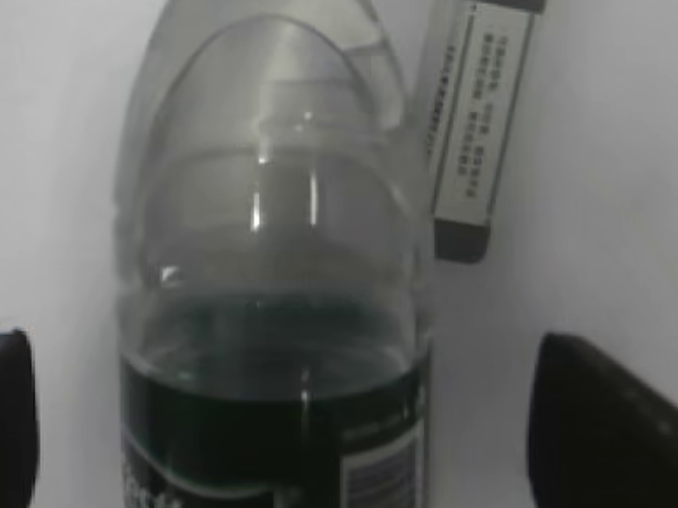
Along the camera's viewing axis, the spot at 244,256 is 6 inches out.
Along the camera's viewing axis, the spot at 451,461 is 8 inches out.
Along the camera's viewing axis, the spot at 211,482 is 6 inches out.
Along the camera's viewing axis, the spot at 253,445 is 6 inches out.
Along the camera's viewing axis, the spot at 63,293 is 8 inches out.
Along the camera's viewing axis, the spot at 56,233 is 7 inches out.
